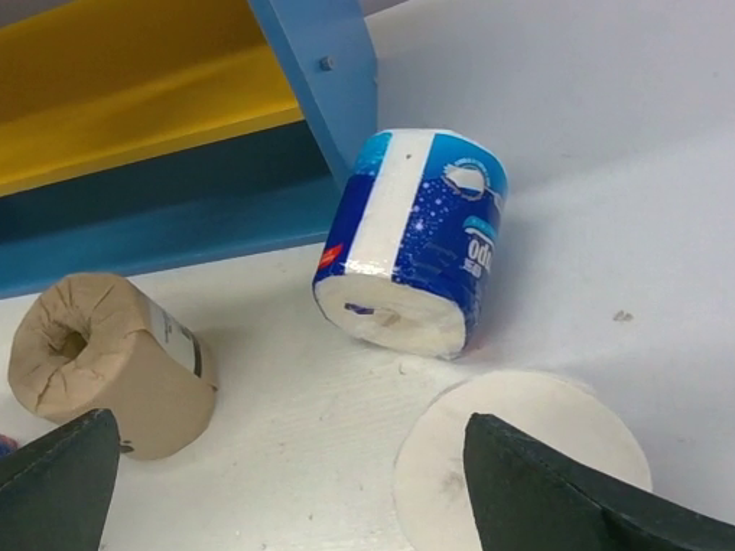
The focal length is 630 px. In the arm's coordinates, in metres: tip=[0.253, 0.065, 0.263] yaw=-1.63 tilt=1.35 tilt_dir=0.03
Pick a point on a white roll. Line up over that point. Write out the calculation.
White roll: pixel (550, 407)
Spot straight below the gripper: (425, 534)
Offset right in the image ≈ 0.064 m
Offset up in the image ≈ 0.053 m
Image right, in the arm's axes = (cos(yaw), sin(yaw)) = (cos(-1.63), sin(-1.63)) = (-0.059, -0.998)
Image up, in the arm's axes = (-sin(yaw), cos(yaw)) = (0.998, -0.059)
Move = offset right × image right + offset up × image up = 0.064 × (-0.059, -0.998) + 0.053 × (0.998, -0.059) = (0.049, -0.067) m
Goal = tip + move = (0.253, 0.065) + (0.049, -0.067) = (0.302, -0.002) m
Length of the move = √(0.049² + (-0.067)²) = 0.083 m
Already lined up (within 0.02 m)? 0.083 ≥ 0.02, so no
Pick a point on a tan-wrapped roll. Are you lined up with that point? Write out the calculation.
Tan-wrapped roll: pixel (104, 354)
Spot straight below the gripper: (425, 534)
Offset right in the image ≈ -0.190 m
Offset up in the image ≈ 0.121 m
Image right, in the arm's axes = (cos(yaw), sin(yaw)) = (cos(-1.63), sin(-1.63)) = (-0.059, -0.998)
Image up, in the arm's axes = (-sin(yaw), cos(yaw)) = (0.998, -0.059)
Move = offset right × image right + offset up × image up = -0.190 × (-0.059, -0.998) + 0.121 × (0.998, -0.059) = (0.132, 0.182) m
Goal = tip + move = (0.253, 0.065) + (0.132, 0.182) = (0.385, 0.247) m
Length of the move = √(0.132² + 0.182²) = 0.225 m
Lined up (within 0.02 m)? 0.225 ≥ 0.02, so no
